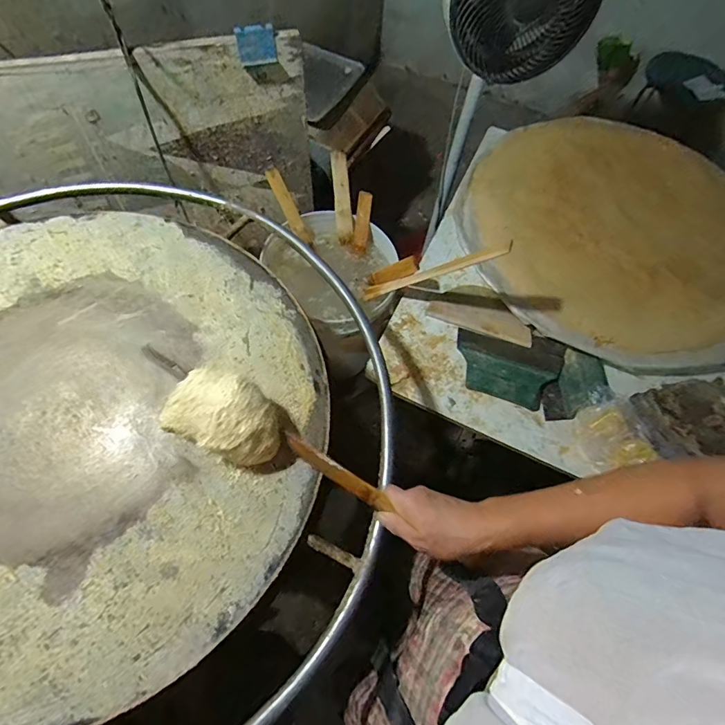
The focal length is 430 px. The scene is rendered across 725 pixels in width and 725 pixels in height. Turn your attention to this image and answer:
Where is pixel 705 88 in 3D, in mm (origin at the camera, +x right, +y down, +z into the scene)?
(1360, -1086, 1712)

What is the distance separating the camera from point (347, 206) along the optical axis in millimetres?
924

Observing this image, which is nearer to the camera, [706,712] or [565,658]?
[706,712]

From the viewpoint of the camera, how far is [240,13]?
126.6 cm

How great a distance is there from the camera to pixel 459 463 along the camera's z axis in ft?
4.216

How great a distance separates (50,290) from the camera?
23.63 inches

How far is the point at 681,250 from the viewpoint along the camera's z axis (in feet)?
2.880

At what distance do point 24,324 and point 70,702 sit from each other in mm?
444

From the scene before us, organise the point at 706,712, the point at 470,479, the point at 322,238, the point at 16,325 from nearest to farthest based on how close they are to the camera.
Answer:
the point at 706,712 → the point at 16,325 → the point at 322,238 → the point at 470,479

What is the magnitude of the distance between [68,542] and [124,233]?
0.435 m

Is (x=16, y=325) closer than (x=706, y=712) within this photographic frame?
No

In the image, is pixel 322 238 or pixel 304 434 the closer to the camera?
pixel 304 434

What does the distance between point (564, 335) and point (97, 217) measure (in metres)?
0.833

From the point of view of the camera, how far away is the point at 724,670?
7.65 inches

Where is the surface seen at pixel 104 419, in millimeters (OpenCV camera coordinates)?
(-317, 70, 531)

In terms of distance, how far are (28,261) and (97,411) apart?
0.265m

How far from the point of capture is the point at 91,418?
530 mm

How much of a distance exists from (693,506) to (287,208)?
82.6cm

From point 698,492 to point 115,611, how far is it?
566 millimetres

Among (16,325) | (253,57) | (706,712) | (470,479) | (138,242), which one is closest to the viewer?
(706,712)

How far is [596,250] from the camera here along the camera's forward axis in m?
0.881

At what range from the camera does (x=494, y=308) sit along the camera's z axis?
85.7cm

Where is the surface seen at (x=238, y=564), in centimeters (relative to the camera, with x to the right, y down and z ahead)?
(-13.8, 22.4, 47.8)
